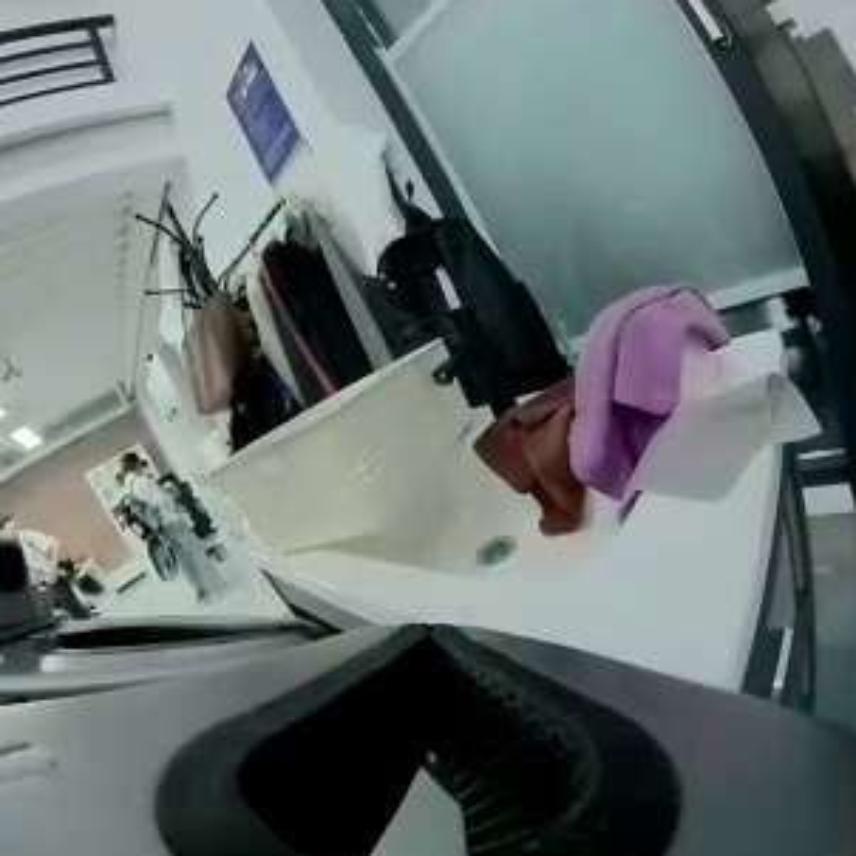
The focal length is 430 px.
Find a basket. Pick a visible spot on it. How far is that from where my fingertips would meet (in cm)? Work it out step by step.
Where the fingertips would meet: at (403, 611), depth ≈ 10.7 cm
Basket: at (364, 457), depth ≈ 44.1 cm
Ahead = object depth - fingertip depth = 44.1 - 10.7 = 33.4 cm
Right of the fingertips ≈ -6.2 cm
Down from the fingertips ≈ -0.3 cm
Straight-line distance = sqrt(ahead^2 + right^2 + down^2) = sqrt(33.4^2 + (-6.2)^2 + (-0.3)^2) = 34.0 cm
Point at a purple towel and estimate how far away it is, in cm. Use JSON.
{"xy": [630, 378], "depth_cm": 36.3}
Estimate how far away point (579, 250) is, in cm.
124.9
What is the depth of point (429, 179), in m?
1.36
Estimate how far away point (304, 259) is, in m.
1.12
